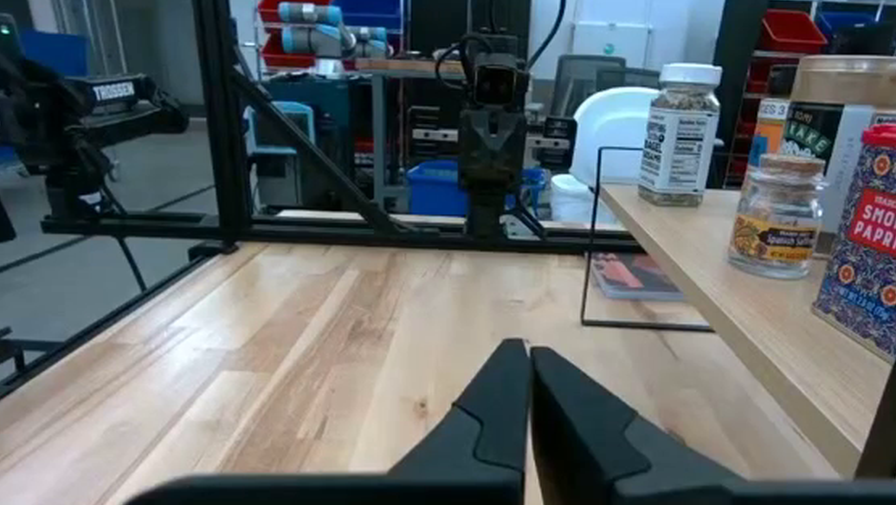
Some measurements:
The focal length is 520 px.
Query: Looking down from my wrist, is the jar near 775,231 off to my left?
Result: nope
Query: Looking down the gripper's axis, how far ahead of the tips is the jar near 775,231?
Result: The approach depth from the fingertips to the jar near 775,231 is about 162 millimetres.
